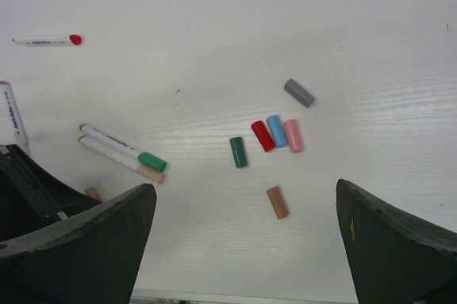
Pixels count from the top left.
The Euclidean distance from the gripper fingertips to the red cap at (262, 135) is 16.2 cm.
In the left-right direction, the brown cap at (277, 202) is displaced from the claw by 2.7 cm to the right.
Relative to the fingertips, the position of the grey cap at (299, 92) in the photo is higher.
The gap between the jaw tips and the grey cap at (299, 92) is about 17.3 cm.
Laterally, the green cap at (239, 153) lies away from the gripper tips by 1.0 cm to the left.
